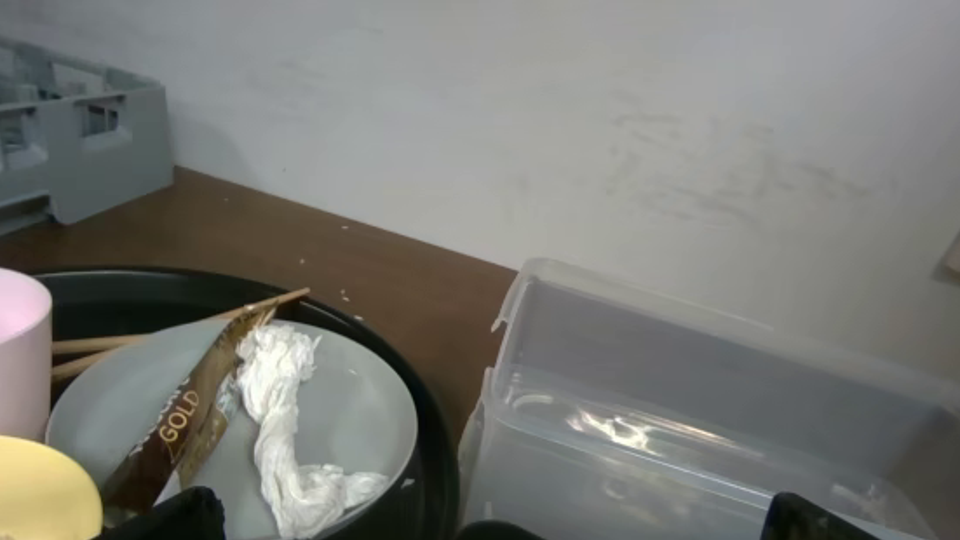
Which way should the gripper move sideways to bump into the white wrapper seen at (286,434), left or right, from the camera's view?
left
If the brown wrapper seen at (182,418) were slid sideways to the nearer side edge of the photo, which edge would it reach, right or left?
left
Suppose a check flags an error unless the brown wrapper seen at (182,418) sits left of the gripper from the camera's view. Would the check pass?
yes
